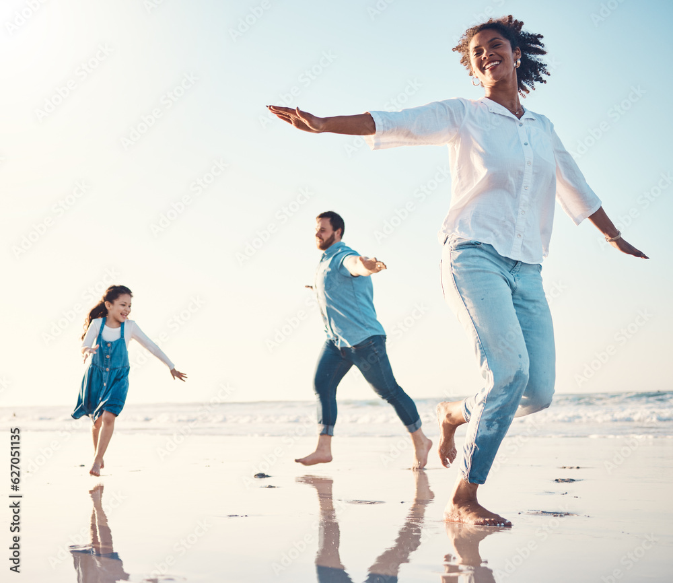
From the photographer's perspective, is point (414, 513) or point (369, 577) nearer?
point (369, 577)

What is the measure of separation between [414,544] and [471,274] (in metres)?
1.11

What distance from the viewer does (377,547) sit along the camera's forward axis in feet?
8.13

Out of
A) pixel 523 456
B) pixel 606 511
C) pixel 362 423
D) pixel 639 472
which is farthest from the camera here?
pixel 362 423

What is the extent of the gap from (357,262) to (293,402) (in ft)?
59.3

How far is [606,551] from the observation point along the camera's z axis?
2365 mm

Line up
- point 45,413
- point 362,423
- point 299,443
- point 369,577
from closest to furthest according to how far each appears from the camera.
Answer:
1. point 369,577
2. point 299,443
3. point 362,423
4. point 45,413

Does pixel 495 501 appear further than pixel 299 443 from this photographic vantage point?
No

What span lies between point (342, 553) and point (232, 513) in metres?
1.04

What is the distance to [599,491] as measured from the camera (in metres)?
3.85

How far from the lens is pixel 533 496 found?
3.69 meters

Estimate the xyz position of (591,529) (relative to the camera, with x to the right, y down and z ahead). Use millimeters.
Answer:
(1080, 1006, 2746)

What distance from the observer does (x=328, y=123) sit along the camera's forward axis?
250cm

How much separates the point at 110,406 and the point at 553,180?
3810mm

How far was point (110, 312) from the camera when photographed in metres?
5.54

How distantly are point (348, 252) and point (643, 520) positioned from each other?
9.09 ft

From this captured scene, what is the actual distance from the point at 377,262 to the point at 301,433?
303 inches

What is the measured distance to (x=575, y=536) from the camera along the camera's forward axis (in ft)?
8.52

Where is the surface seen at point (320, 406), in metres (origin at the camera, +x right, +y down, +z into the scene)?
(-0.13, 0.92, 5.18)

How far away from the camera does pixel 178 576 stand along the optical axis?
2.10 m

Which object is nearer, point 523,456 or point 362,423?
point 523,456

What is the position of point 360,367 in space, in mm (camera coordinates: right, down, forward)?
(183, 586, 4984)

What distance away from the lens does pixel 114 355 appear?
17.7ft
